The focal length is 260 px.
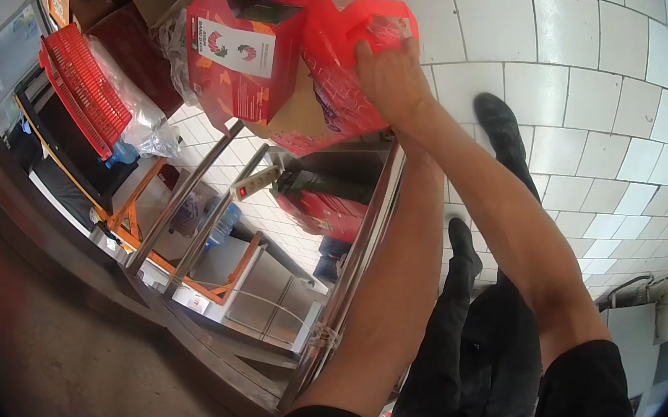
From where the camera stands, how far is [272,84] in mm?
326

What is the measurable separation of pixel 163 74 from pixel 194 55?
280 mm

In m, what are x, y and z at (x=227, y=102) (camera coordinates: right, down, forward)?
(-0.168, -0.164, 0.359)

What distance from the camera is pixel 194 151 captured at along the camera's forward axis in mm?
1631

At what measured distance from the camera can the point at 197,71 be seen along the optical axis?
1.112ft

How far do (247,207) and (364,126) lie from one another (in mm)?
1834

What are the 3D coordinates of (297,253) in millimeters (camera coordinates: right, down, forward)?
(-352, 430, 2446)

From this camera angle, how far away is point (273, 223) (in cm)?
215.2

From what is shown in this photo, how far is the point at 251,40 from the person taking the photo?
0.851 ft

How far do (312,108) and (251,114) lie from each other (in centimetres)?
13.6

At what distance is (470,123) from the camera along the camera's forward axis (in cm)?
67.7

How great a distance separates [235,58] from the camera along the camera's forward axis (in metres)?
0.287

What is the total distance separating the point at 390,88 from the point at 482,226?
0.173m

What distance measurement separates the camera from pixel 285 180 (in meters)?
0.938

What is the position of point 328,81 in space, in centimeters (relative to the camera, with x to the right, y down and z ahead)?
(-0.8, -20.8, 38.8)

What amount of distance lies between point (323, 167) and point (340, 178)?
0.080m

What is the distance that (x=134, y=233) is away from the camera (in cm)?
134.0

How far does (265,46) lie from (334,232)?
30.12 inches
